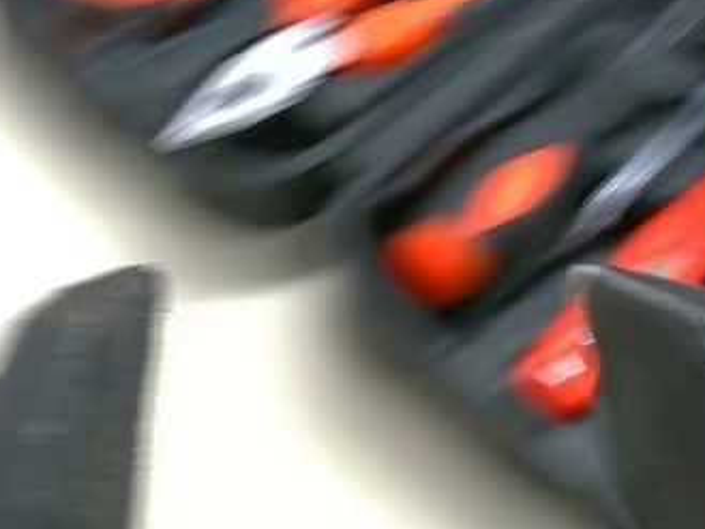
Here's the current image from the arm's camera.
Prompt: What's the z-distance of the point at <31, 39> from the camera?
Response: Looks like 10.2 inches.

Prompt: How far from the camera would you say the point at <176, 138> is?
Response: I'd say 9.0 inches.

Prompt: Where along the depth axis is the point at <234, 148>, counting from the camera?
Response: Around 8.9 inches.

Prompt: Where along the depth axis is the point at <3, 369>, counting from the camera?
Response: About 2.8 inches from the camera.

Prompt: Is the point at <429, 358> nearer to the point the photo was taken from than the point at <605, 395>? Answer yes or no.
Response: no

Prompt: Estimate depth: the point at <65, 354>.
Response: That's 2.8 inches.

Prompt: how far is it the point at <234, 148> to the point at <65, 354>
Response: Around 6.3 inches.

